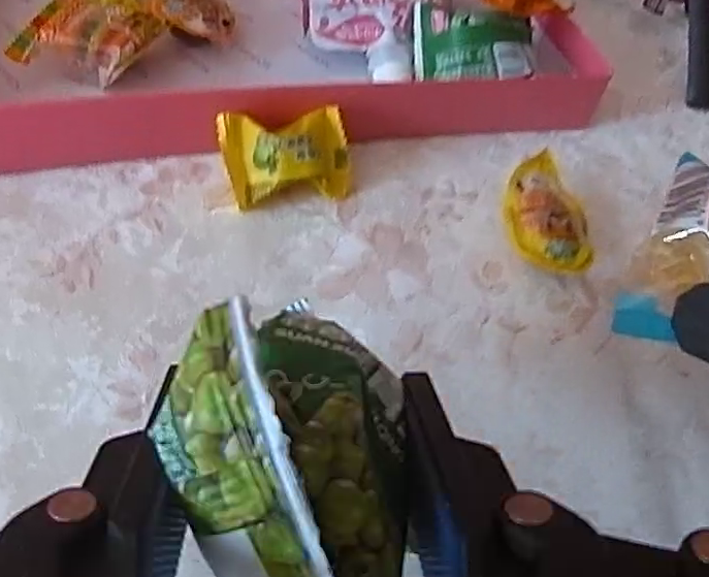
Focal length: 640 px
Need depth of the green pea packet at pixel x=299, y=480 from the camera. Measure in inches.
about 2.9 in
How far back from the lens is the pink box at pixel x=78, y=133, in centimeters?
about 18.9 cm
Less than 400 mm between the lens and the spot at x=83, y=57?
yep
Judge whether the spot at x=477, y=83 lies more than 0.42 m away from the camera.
nope
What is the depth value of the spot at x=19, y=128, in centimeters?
about 17.8 cm
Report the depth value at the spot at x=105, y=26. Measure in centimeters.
about 21.5 cm
